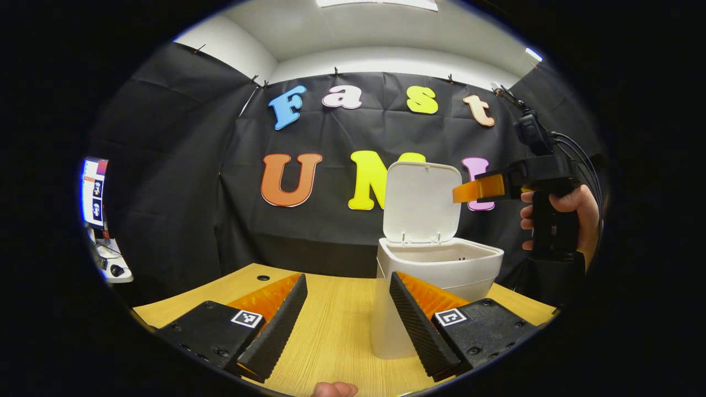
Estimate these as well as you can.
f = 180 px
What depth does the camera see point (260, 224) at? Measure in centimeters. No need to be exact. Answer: I'd say 70 cm.
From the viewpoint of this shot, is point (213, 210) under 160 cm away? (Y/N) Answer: Y
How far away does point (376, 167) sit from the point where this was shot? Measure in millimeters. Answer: I'd say 704 mm.
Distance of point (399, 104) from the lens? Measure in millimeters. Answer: It's about 736 mm away.
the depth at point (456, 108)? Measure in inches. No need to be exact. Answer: Approximately 28 in.
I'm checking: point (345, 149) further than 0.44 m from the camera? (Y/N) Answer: Y
